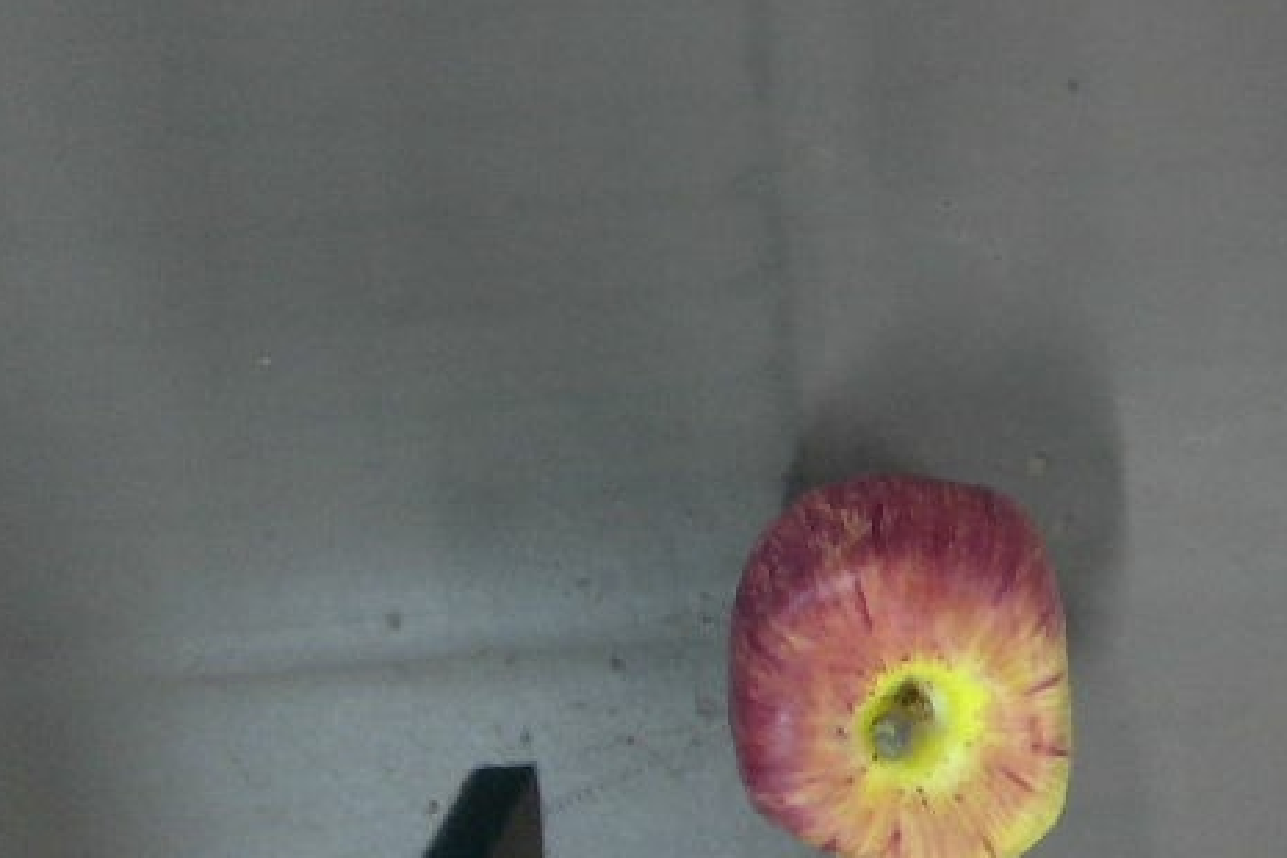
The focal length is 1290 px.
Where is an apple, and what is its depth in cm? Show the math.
Position in the image: (900, 673)
Edges: (732, 683), (1066, 683)
Apparent size = 1066 - 732 = 334 px
True size ≈ 5.7 cm
Distance from the camera = focal length × true size / apparent size = 1290 × 5.7 / 334 = 22.0 cm
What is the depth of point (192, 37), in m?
0.26
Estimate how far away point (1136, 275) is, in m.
0.27
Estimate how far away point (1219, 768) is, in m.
0.28
